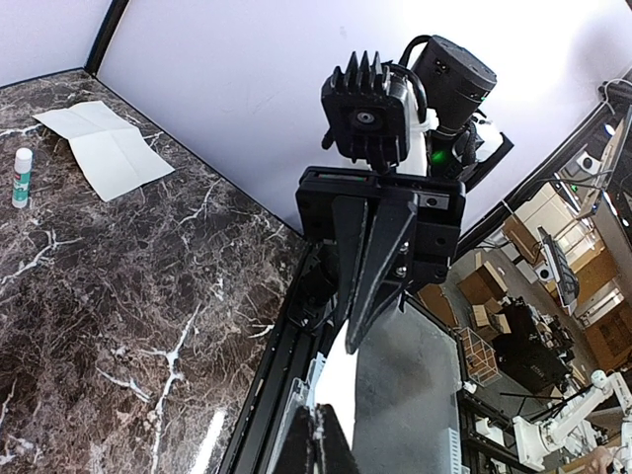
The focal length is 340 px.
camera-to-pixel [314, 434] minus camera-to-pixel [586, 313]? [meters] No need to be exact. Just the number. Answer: -3.7
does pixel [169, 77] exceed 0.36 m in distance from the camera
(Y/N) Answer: Y
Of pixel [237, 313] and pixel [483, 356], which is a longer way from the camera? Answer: pixel [483, 356]
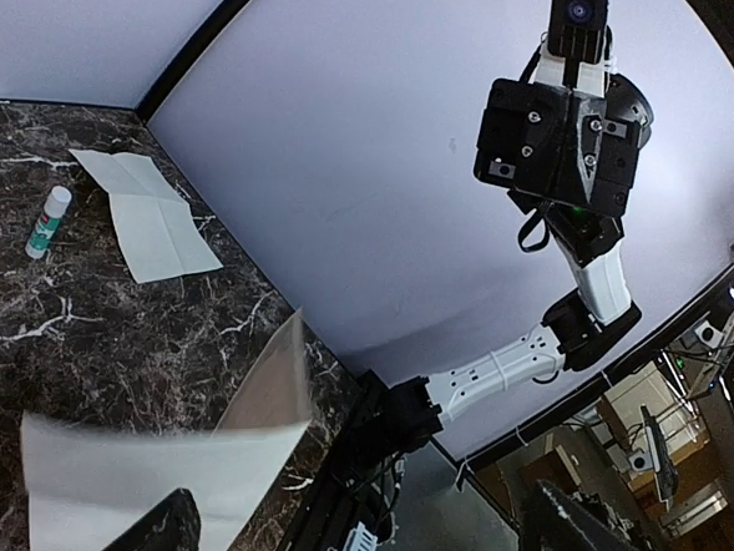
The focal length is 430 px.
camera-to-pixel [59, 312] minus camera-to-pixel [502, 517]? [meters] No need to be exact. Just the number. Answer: -0.5
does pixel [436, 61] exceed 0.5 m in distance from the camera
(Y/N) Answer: Y
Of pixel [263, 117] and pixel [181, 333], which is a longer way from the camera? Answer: pixel [263, 117]
